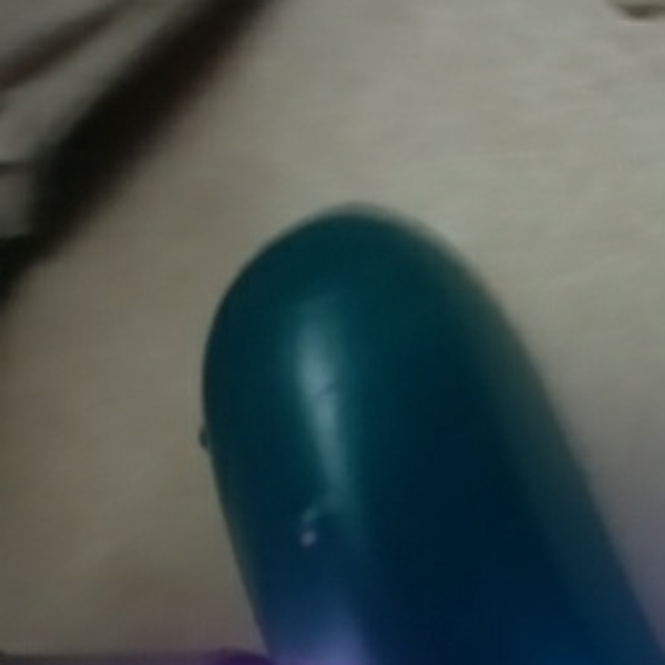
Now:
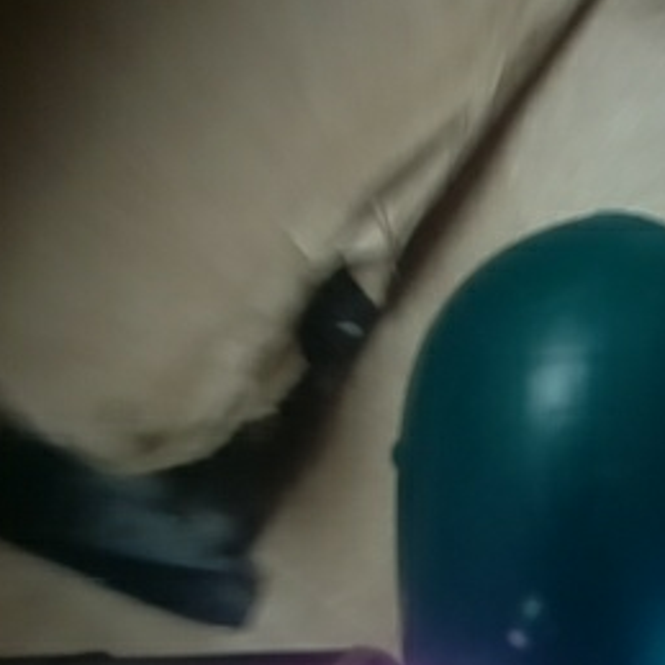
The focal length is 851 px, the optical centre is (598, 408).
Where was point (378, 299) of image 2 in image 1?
[14, 226]
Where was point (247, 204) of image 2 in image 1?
out of view
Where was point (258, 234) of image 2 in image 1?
out of view
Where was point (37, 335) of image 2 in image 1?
out of view
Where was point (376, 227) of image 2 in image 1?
out of view
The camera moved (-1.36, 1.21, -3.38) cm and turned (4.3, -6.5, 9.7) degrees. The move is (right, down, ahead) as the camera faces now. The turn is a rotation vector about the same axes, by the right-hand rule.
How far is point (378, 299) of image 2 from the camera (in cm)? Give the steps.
In image 1: (14, 226)
Lens distortion: too large to triangulate
Estimated depth ~ 10.9 cm
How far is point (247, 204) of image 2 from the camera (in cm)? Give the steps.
In image 1: out of view, so can't triangulate
Estimated depth ~ 11.2 cm
